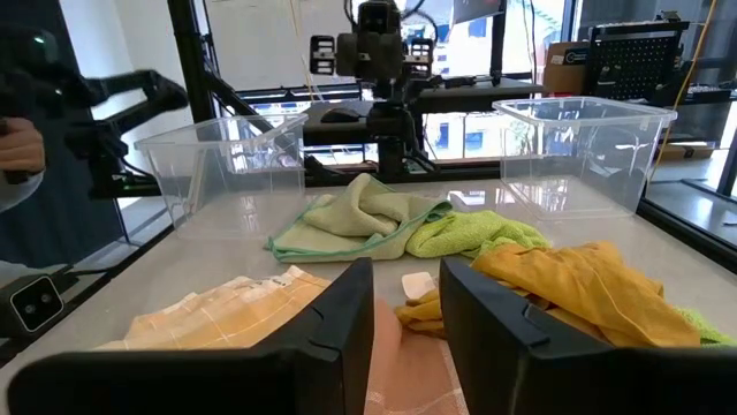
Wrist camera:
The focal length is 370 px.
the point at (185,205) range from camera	53.2 centimetres.
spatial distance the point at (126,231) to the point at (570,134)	289.7 centimetres.
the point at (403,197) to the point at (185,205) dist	31.4 centimetres.
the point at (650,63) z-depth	221.2 centimetres.
